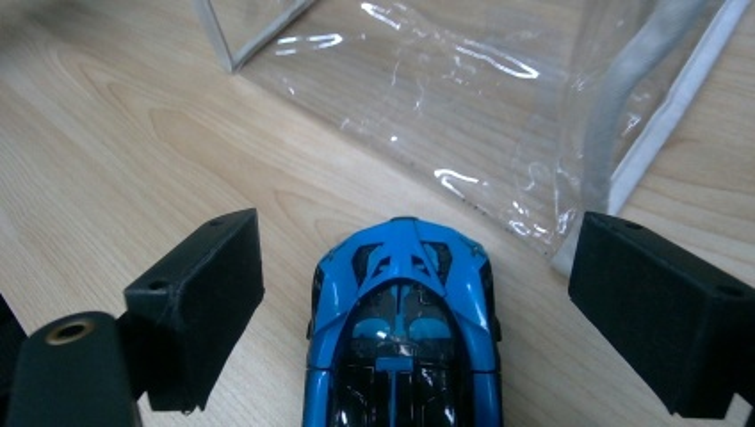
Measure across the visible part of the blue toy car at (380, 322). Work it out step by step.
Real size ≈ 6.4 cm
Edge pixels: (310, 322), (497, 322)
Apparent size = 497 - 310 = 187 px
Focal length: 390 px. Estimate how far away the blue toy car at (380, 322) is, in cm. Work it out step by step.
Distance from the camera = focal length · real size / apparent size = 390 · 6.4 / 187 = 13.3 cm
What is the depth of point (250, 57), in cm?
26.9
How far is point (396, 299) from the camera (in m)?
0.14
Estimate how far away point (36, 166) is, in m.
0.25
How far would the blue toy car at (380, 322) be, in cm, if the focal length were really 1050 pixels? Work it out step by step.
Distance from the camera = focal length · real size / apparent size = 1050 · 6.4 / 187 = 35.9 cm
